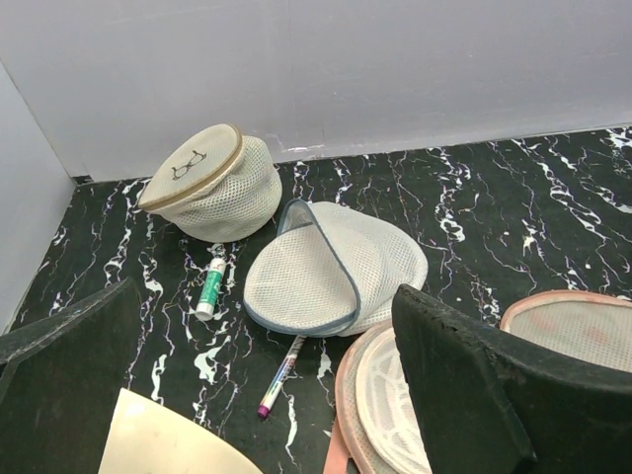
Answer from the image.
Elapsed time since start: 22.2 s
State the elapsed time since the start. 22.2 s
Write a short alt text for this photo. Mesh pouches, a small tube and a pen on a black marbled surface, seen between two dark gripper fingers.
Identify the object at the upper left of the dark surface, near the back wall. It is a beige and white mesh pouch with a glasses design on its top.
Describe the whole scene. Several mesh pouches with coloured trims lie on a black surface with white marble-like veins, along with a small green and white tube and a pen with a purple end. Plain pale walls stand behind and to the left, and two dark gripper fingers reach in from the lower edges.
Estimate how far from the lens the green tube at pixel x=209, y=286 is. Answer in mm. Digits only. 493
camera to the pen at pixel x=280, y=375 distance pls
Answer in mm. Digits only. 424
